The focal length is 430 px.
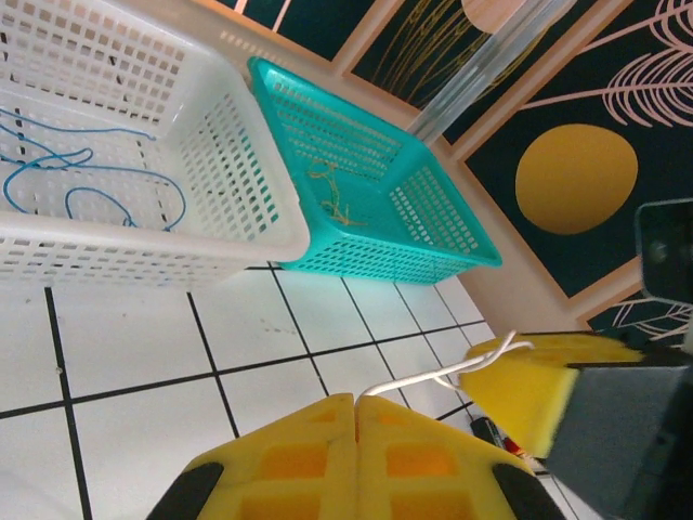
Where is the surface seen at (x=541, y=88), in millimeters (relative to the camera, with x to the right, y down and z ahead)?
(332, -293, 715)

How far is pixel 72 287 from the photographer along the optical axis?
0.966 feet

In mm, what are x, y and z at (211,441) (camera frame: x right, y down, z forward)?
(-92, 123, 294)

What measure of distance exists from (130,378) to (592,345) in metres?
0.271

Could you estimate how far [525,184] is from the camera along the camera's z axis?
0.731m

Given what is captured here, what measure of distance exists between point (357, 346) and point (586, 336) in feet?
0.960

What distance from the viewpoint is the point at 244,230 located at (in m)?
0.358

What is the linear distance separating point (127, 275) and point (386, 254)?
26.0 cm

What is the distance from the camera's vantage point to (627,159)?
2.074ft

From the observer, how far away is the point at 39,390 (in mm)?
247

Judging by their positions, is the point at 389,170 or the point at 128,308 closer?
the point at 128,308

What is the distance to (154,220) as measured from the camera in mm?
374

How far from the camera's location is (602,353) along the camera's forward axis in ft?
0.509

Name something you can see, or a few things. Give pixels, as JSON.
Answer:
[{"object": "thin white cable", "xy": [439, 375]}]

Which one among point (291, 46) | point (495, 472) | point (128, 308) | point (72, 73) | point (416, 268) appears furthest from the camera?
point (291, 46)

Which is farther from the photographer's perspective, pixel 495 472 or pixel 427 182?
pixel 427 182

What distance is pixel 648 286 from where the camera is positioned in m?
0.173

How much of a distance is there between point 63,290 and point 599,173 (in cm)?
70.9
